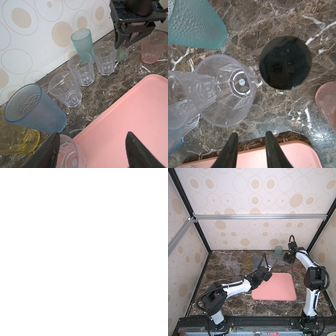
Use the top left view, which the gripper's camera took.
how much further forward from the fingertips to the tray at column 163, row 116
11.5 centimeters
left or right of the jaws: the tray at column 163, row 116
Right
